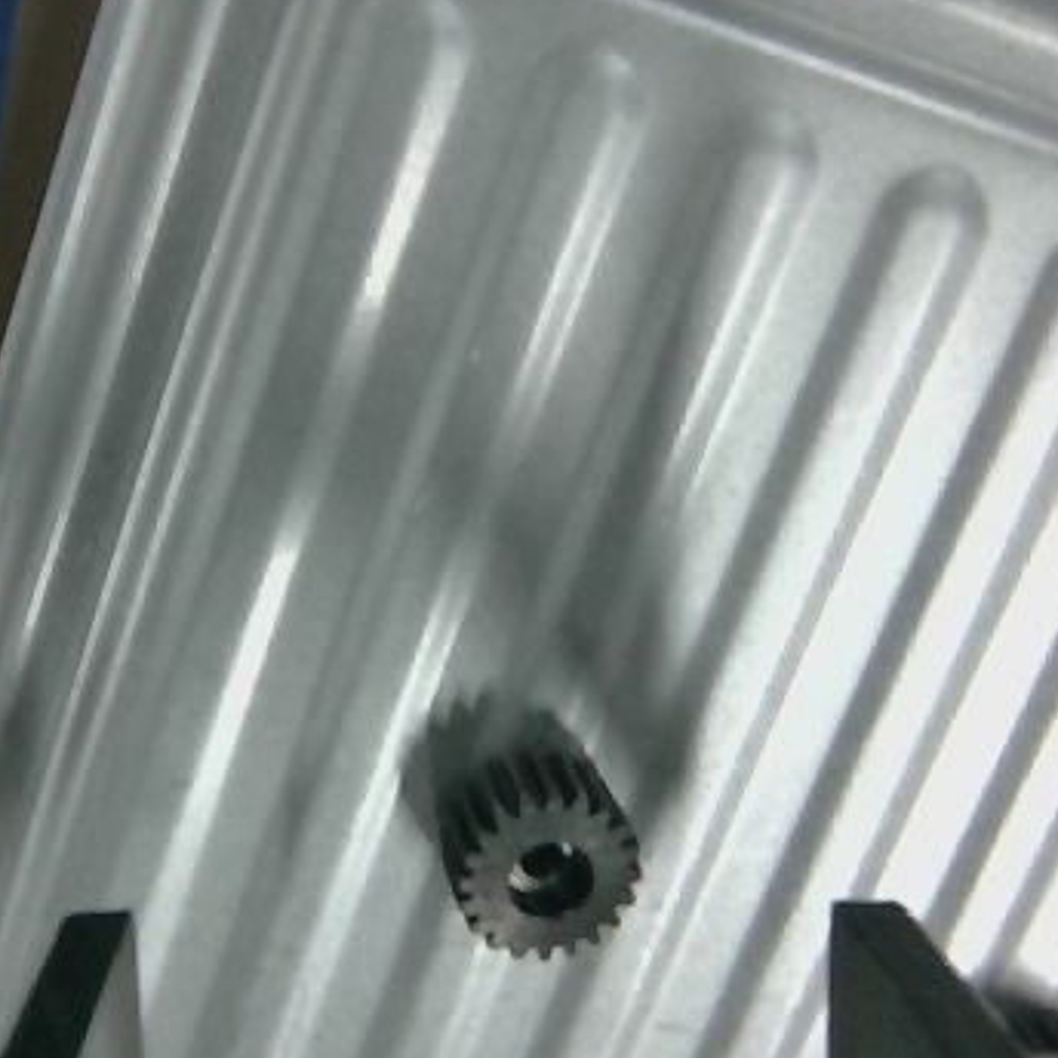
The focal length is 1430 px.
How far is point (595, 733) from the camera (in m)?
0.17
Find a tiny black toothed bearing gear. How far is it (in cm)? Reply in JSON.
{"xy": [539, 850], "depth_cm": 16.7}
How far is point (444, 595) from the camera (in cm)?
16.6
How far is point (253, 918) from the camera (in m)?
0.17
